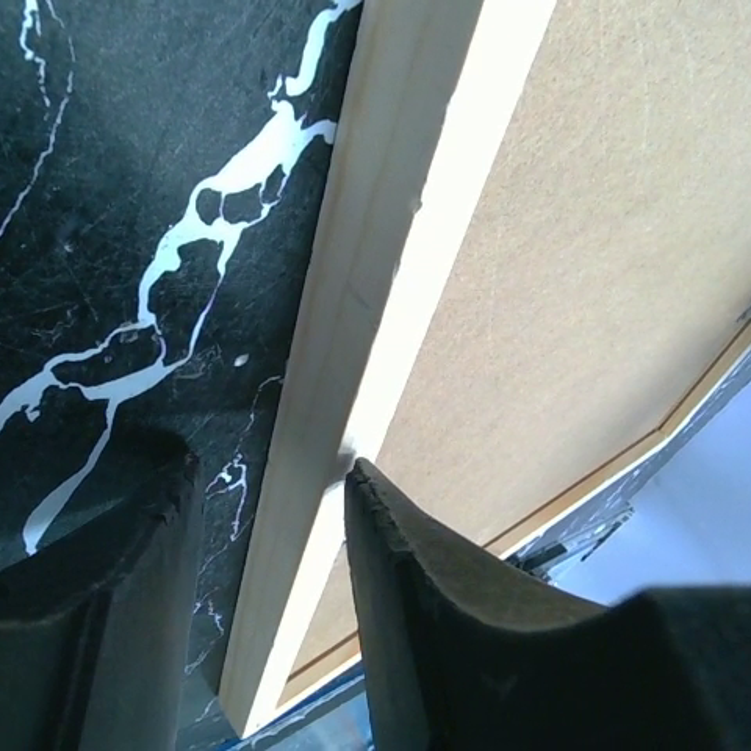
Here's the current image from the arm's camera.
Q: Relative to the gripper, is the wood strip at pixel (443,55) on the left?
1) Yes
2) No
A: 2
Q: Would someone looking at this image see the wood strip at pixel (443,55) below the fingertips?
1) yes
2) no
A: 2
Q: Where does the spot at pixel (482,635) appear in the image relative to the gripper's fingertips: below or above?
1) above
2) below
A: 2
